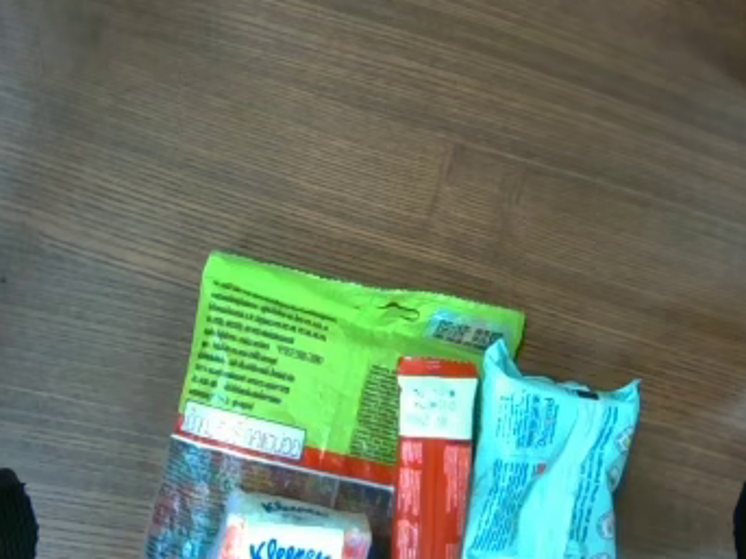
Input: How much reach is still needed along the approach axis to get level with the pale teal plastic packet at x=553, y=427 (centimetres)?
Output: Approximately 15.8 cm.
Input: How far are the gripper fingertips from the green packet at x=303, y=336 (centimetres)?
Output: Approximately 19.4 cm.
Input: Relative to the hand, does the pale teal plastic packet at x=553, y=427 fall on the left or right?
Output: Right.
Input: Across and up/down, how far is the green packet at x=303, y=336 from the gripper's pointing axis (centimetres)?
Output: Left by 3.4 cm, down by 8.2 cm.
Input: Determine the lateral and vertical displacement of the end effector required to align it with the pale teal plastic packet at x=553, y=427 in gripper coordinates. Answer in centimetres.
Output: Right by 6.8 cm, down by 11.7 cm.
